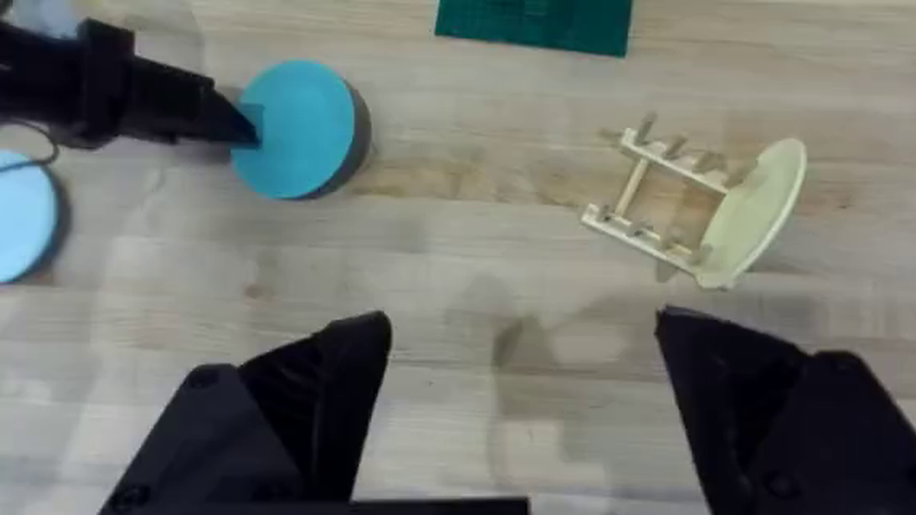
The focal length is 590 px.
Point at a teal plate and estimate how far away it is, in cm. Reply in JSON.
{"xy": [301, 130], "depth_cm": 46.7}
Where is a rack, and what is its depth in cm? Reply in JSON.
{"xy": [657, 202], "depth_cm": 46.8}
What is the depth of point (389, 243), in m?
0.475
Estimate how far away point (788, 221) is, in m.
0.463
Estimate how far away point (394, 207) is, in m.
0.478
